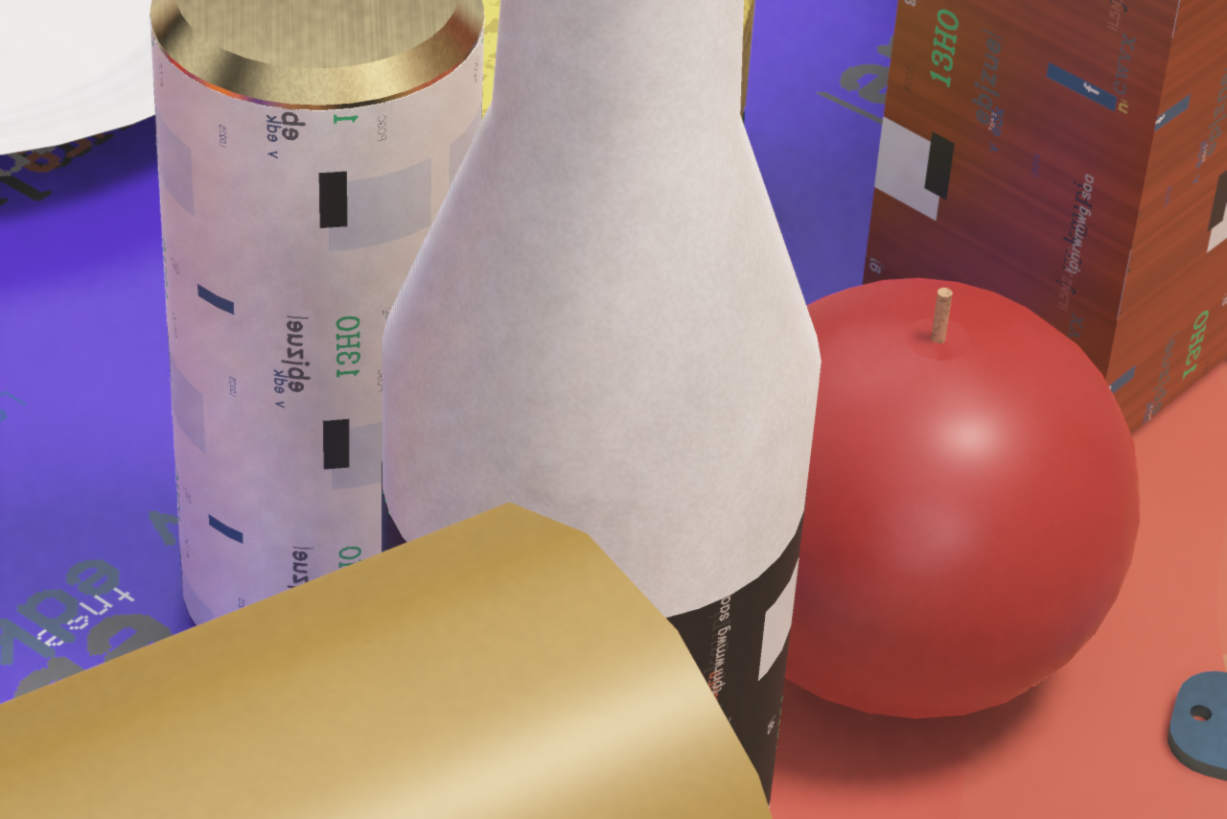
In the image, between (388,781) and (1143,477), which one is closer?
(388,781)

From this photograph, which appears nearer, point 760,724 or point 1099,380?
point 760,724

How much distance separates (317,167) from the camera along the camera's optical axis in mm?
491

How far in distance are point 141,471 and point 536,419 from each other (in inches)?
8.70

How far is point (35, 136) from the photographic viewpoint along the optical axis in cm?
65.9

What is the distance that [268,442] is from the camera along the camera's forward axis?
20.82 inches

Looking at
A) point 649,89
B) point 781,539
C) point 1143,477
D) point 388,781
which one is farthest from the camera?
point 1143,477

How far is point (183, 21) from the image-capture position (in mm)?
492

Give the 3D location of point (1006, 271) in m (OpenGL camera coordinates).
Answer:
(0.076, 0.027, -0.614)

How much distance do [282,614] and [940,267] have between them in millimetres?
415

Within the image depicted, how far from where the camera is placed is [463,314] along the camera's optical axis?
408 millimetres

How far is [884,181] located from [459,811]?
0.428 meters

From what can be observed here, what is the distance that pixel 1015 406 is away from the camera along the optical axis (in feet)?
1.746

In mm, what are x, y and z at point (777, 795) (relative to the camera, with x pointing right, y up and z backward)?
(29, -68, -557)

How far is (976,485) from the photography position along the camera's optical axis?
0.525 meters

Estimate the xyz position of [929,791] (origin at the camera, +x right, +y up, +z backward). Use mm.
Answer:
(56, -68, -559)

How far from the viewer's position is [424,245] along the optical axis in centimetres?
42.3

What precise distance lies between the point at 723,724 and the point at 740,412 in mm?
196

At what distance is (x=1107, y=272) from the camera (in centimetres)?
59.6

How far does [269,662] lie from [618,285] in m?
0.188

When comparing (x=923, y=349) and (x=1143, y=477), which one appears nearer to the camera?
(x=923, y=349)

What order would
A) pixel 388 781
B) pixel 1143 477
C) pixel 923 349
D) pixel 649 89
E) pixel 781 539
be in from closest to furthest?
pixel 388 781, pixel 649 89, pixel 781 539, pixel 923 349, pixel 1143 477

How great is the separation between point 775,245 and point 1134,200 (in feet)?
0.602
